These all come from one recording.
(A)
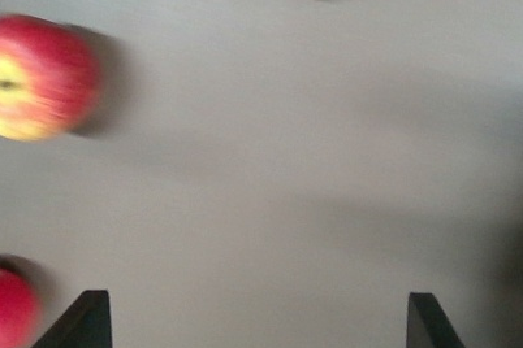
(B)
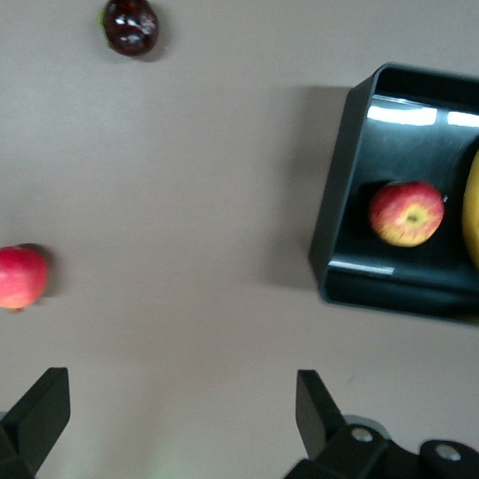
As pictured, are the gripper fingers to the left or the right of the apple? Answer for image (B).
left
